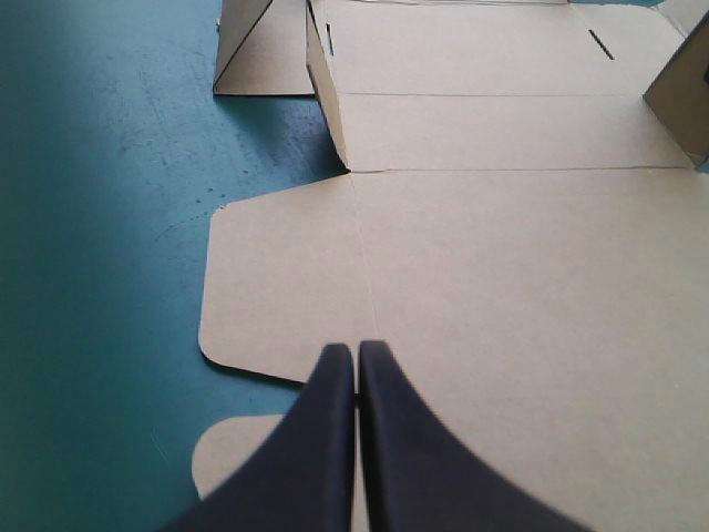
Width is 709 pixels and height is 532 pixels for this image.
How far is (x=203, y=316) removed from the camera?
31.8cm

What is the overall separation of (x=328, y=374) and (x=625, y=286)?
31.0 centimetres

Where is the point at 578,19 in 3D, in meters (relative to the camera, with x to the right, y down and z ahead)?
(0.246, -0.237, 0.597)

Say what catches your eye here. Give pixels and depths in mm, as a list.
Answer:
- side wall [328, 100]: 431 mm
- teal-green cover [100, 221]: 362 mm
- brown box [510, 254]: 365 mm

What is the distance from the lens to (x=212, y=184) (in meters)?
0.39

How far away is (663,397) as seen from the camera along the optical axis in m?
0.30

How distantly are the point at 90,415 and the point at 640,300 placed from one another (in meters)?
0.32

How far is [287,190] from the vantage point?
1.290 ft

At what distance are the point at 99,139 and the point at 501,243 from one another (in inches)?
12.04

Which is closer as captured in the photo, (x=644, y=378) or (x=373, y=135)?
(x=644, y=378)

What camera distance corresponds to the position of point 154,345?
0.999 feet

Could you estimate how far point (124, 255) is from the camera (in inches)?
13.56

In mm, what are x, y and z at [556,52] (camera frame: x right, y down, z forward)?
(205, -185, 549)

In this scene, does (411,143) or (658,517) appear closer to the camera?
(658,517)

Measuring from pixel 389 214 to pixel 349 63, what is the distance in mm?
198

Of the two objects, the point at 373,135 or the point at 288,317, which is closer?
the point at 288,317

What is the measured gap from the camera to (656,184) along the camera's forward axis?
0.42 m

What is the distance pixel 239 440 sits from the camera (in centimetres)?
27.2
